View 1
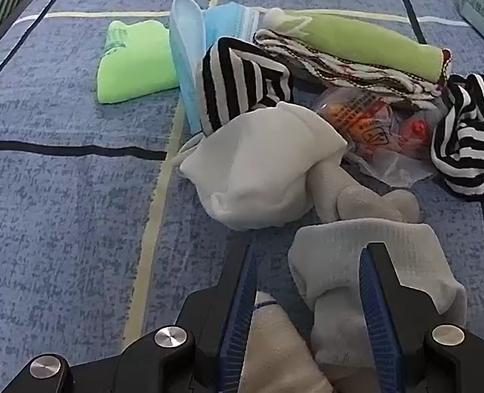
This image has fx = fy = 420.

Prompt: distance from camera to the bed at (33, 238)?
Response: Approx. 20.4 cm.

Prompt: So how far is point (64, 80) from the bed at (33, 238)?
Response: Approx. 12.3 cm.

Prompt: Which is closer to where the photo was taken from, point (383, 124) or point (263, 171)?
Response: Point (263, 171).

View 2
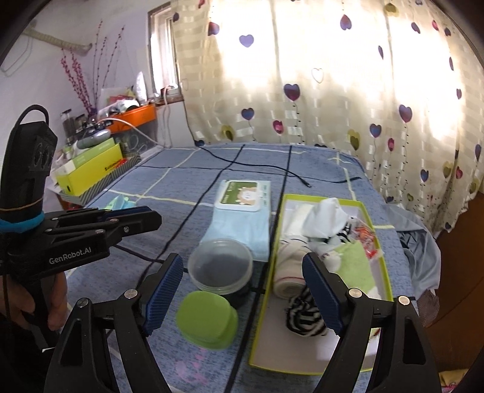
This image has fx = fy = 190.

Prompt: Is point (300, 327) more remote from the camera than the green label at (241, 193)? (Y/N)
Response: N.

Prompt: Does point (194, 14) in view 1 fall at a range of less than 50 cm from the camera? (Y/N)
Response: Y.

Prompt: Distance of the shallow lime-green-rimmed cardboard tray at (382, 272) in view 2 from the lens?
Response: Approx. 18.3 cm.

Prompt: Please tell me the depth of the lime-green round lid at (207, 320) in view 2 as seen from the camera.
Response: Approx. 13.8 cm.

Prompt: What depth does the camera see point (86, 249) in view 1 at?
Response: Approx. 19.9 cm.

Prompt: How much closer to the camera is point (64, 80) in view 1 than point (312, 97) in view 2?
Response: 22.3 cm.

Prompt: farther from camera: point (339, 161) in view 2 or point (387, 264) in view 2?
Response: Point (339, 161) in view 2.

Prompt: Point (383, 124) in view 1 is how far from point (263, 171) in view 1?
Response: Approx. 8.1 cm.

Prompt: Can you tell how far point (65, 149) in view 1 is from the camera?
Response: Approx. 23.8 cm.

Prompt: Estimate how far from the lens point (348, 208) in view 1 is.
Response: Approx. 14.7 cm.

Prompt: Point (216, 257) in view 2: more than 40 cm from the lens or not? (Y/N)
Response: N.

